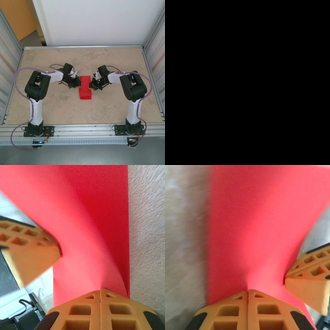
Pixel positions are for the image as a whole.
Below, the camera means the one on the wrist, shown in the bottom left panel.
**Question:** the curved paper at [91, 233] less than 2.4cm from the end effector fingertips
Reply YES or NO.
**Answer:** NO

